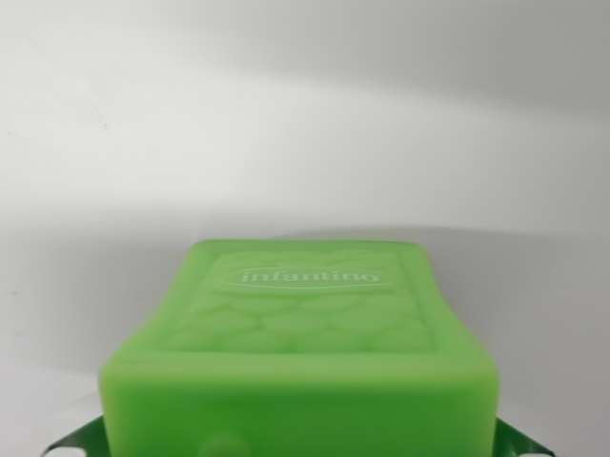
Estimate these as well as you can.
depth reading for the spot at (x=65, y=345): 12.2 centimetres
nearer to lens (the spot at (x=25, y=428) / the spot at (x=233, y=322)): The spot at (x=233, y=322)
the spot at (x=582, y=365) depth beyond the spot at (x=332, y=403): 6.0 centimetres
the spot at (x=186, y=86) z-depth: 10.3 centimetres
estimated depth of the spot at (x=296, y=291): 8.1 centimetres
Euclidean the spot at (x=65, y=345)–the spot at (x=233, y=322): 7.2 centimetres
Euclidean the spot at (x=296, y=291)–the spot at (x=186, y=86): 5.3 centimetres
